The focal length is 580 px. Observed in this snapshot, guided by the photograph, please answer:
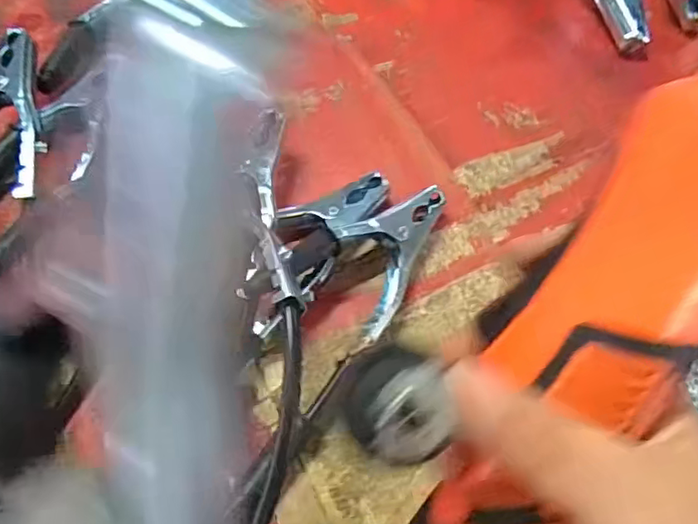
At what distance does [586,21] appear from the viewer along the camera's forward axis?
486mm

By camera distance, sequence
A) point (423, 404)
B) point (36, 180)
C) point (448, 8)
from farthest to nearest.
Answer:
point (448, 8) > point (36, 180) > point (423, 404)

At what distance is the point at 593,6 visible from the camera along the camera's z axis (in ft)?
1.594

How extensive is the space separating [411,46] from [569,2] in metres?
0.145

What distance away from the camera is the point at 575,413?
15.0cm

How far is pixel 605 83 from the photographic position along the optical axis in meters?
0.457

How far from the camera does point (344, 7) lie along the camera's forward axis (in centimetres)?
49.3

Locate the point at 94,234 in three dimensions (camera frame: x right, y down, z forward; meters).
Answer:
(-0.167, -0.018, 0.380)

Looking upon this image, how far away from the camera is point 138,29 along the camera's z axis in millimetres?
449

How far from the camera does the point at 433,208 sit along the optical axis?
1.276 feet

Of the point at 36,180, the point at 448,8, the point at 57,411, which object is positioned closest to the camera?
the point at 57,411

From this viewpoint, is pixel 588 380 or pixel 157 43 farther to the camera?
pixel 157 43

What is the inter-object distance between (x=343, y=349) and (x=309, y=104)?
0.649 feet

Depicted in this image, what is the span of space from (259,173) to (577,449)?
279mm

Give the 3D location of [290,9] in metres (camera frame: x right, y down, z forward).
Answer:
(-0.049, -0.212, 0.487)

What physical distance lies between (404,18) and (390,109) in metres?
0.096

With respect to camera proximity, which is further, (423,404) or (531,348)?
(531,348)

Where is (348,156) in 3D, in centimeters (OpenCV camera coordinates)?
(0.0, -7.8, 42.7)

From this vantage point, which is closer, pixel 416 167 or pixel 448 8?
pixel 416 167

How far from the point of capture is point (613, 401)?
0.489ft

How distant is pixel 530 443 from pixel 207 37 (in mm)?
415

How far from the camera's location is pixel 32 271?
1.143ft

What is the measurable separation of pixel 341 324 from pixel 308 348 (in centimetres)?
2.7
